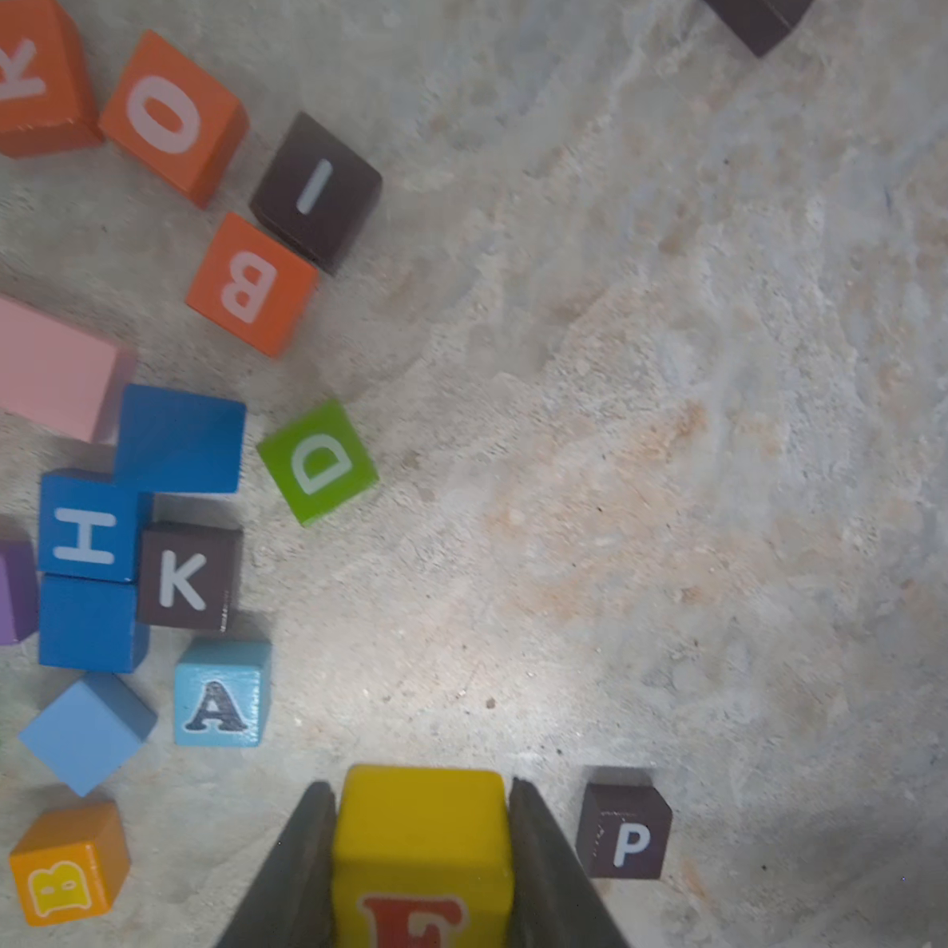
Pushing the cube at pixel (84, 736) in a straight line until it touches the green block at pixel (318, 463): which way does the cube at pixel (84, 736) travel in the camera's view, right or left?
Right.
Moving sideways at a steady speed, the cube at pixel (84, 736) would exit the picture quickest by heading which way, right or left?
Left.
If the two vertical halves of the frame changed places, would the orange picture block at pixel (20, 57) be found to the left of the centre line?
No.
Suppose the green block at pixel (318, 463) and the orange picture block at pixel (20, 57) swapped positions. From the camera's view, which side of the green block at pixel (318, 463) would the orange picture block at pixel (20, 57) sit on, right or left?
Right.
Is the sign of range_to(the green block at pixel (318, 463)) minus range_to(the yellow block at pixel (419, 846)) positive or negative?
Positive.
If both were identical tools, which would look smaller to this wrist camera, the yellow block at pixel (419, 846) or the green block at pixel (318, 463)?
The green block.
